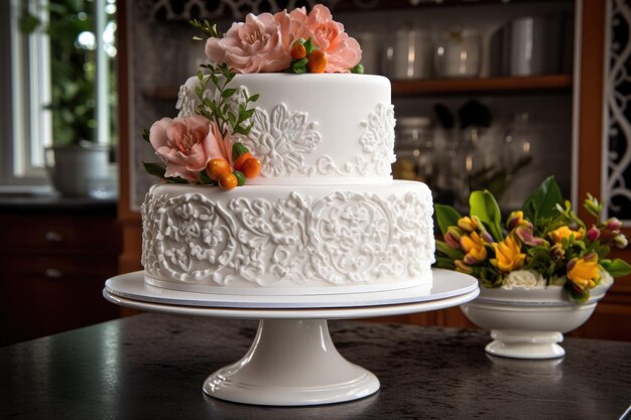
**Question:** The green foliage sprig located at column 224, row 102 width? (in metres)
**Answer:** 0.044 m

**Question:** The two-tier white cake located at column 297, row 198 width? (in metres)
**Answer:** 0.257 m

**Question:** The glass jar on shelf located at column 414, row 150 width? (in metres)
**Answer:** 0.070 m

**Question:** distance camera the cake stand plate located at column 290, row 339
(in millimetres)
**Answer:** 1287 mm

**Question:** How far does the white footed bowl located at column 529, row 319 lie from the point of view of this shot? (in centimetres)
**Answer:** 139.3 cm

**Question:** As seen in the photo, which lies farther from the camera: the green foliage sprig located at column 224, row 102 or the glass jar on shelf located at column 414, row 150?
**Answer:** the glass jar on shelf

